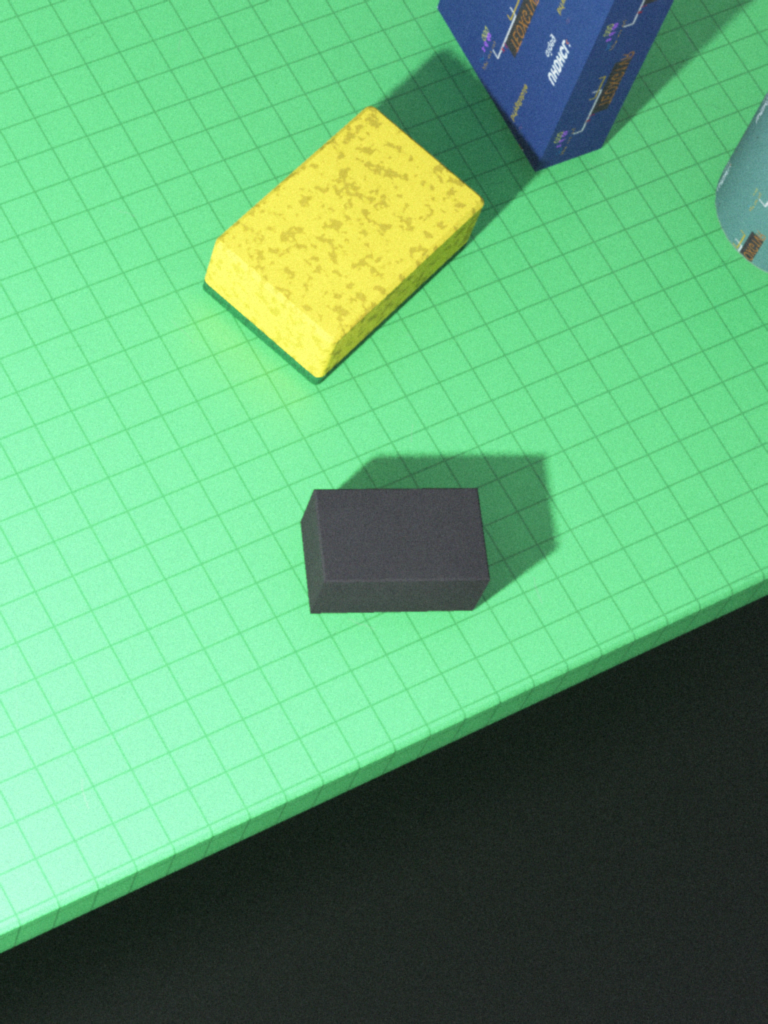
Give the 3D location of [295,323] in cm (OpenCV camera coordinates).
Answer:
(-3.7, -7.9, 125.0)

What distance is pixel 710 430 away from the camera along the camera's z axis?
130.7 centimetres

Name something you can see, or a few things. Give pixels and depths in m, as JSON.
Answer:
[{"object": "box", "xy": [394, 550], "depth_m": 1.212}]

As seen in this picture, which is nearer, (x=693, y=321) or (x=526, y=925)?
(x=693, y=321)

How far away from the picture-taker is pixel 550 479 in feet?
4.20

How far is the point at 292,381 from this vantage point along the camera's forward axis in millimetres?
1275

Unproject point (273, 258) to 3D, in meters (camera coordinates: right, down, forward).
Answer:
(-0.046, -0.106, 1.253)

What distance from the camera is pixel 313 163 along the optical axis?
4.192 feet

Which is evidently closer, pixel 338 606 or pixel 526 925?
pixel 338 606

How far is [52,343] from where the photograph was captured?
1259mm

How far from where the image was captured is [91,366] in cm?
125.8

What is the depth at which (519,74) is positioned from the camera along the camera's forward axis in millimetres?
1327

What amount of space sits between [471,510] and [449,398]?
3.03 inches

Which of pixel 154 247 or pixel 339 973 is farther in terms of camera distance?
pixel 339 973

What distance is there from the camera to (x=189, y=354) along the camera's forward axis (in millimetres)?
1271

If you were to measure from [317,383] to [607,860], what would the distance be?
2.426 ft

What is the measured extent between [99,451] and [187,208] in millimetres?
127

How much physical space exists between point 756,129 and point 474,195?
12.8 cm
